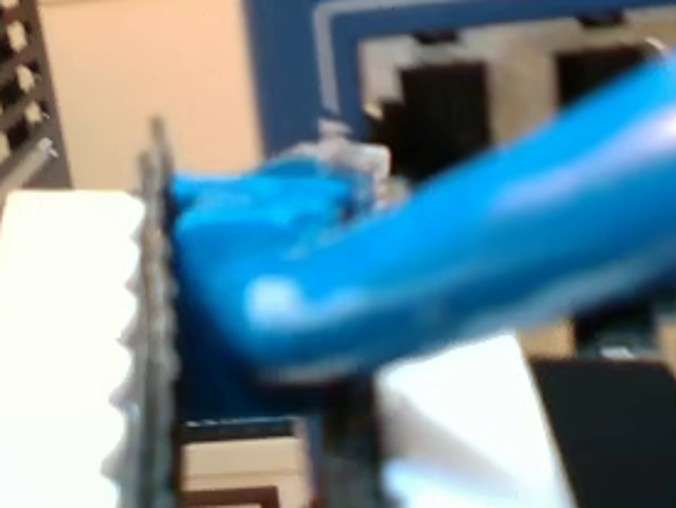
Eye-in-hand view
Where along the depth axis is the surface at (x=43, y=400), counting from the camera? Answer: Its depth is about 8.8 centimetres.
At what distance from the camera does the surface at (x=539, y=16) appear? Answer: Around 12.5 centimetres.
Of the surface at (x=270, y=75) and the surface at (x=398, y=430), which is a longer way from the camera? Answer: The surface at (x=270, y=75), I'd say.
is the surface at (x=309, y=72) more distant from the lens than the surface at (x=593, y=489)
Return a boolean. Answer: True
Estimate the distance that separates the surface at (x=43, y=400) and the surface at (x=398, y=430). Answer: About 2.1 centimetres.
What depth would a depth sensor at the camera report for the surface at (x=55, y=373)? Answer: 9.1 centimetres.
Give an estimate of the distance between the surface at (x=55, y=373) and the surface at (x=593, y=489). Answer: It's about 3.3 centimetres.
